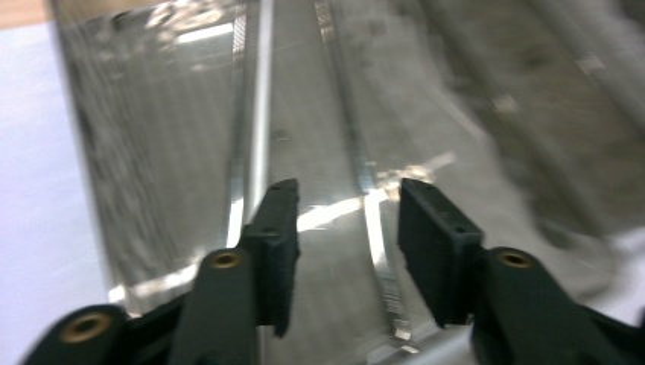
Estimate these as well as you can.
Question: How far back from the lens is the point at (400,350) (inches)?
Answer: around 6.5 inches

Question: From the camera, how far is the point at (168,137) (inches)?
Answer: around 7.6 inches

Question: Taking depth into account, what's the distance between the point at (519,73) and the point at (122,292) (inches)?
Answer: around 11.4 inches

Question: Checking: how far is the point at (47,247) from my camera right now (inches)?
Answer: around 6.6 inches

